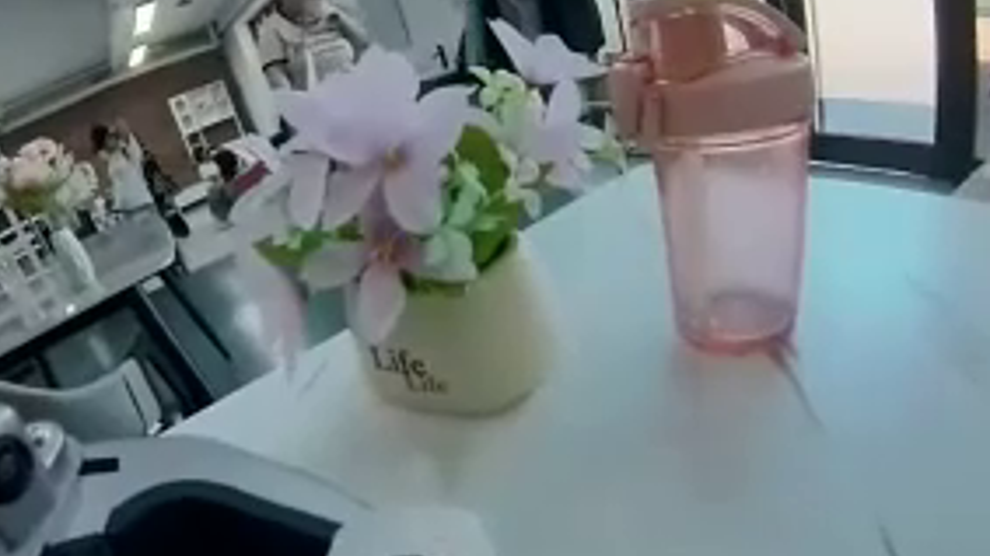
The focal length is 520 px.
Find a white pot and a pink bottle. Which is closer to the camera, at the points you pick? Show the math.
White pot: pixel (481, 347), depth ~ 27.6 cm
Pink bottle: pixel (715, 75), depth ~ 19.5 cm
Compare the depths: 19.5 < 27.6
Answer: pink bottle
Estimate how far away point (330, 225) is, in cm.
21.1
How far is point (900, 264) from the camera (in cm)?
28.3
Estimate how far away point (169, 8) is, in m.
4.213
